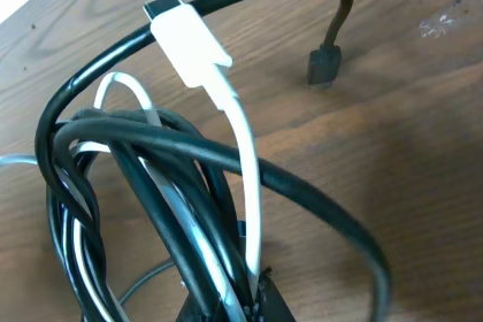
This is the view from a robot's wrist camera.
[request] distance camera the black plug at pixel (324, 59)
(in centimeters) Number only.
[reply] 22.0
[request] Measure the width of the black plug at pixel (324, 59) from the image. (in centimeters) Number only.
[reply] 1.7
